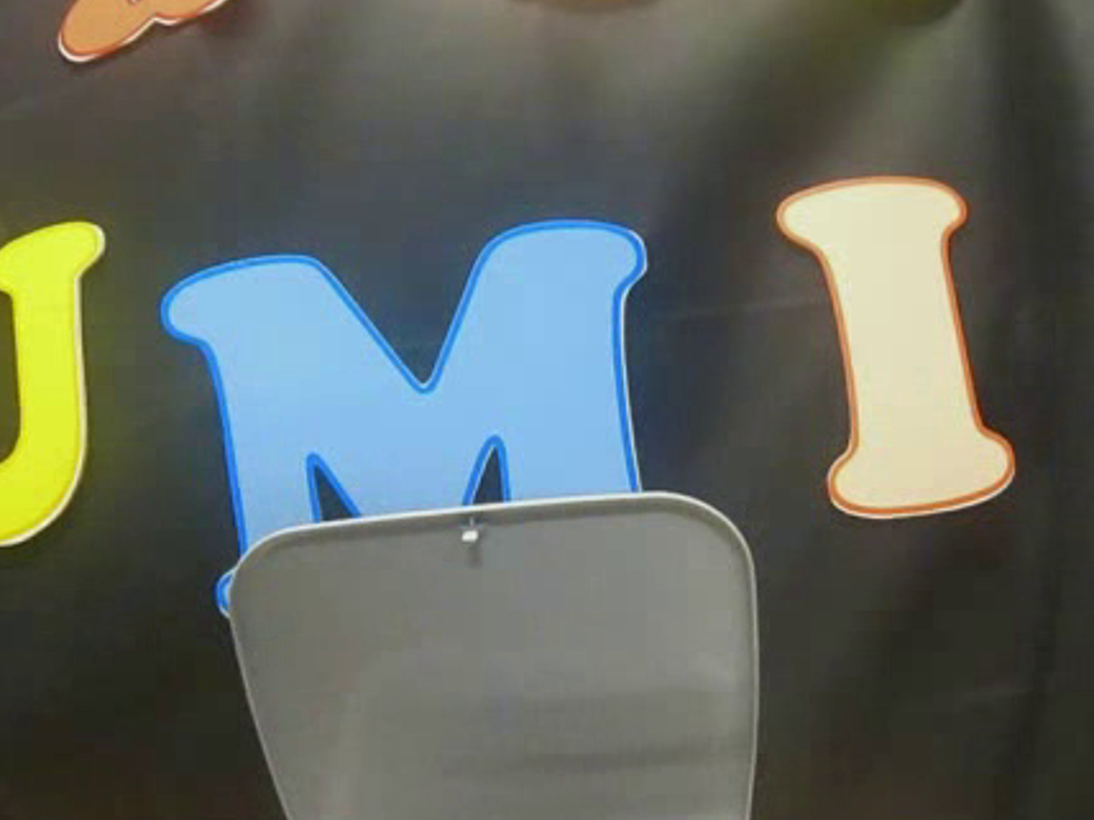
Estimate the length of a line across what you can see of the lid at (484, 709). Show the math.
Actual size ≈ 18.3 cm
Opposite edges: (260, 726), (754, 689)
Size in pixels = √((754 − 260)² + (726 − 689)²) = 495 px
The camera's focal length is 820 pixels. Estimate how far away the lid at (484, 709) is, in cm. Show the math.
Distance from the camera = focal length × actual size ÷ size in pixels = 820 × 18.3 ÷ 495 = 30.3 cm
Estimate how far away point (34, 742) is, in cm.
59.5
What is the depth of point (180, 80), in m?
0.536
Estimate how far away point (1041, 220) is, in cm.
52.3
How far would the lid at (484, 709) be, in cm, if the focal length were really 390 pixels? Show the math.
Distance from the camera = focal length × actual size ÷ size in pixels = 390 × 18.3 ÷ 495 = 14.4 cm
